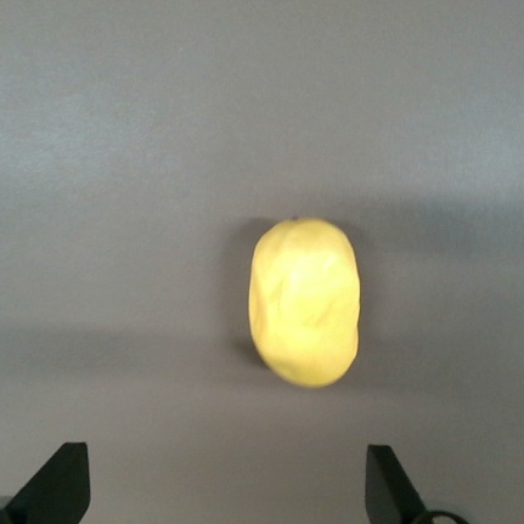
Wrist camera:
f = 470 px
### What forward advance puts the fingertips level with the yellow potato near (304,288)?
Still 2.2 inches.

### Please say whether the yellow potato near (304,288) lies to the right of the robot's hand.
Yes

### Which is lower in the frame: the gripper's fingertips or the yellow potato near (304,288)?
The gripper's fingertips are lower in the frame.

